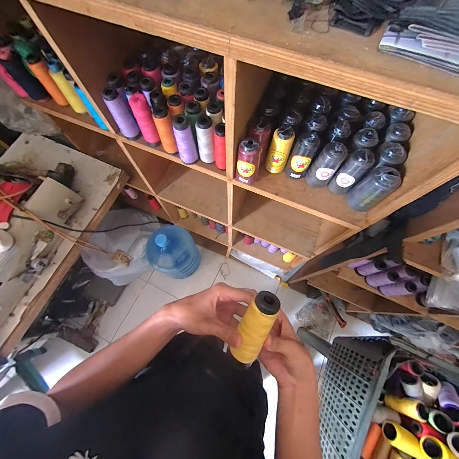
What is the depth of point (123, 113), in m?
0.474
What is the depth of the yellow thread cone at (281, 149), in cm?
45.6
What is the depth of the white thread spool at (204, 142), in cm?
46.5
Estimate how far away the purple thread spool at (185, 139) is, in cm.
46.7
